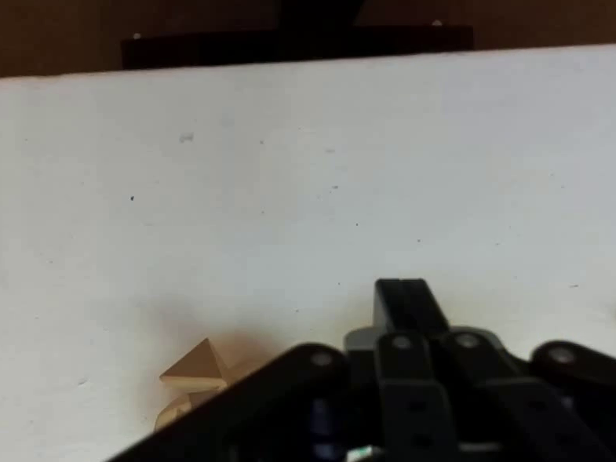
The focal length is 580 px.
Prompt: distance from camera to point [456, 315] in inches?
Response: 11.0

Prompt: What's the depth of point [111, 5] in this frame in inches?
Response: 42.6

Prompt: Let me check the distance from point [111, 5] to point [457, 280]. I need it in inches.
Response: 40.1

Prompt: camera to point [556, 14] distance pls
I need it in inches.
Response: 44.5

